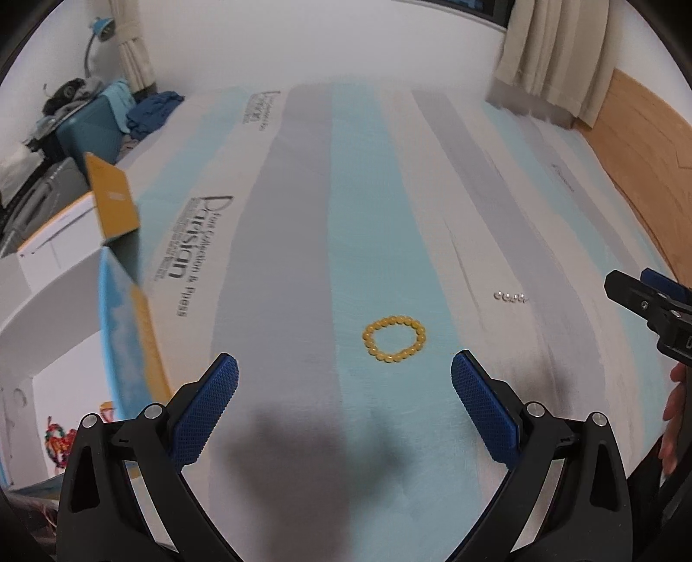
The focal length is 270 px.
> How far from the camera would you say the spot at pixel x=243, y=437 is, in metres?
0.223 metres.
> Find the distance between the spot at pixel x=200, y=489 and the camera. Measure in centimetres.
18.2 centimetres.
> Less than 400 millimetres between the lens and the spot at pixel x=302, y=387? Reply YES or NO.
YES.
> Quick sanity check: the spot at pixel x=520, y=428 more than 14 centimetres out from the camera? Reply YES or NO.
NO.
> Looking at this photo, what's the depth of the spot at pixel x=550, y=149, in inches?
27.6 inches.
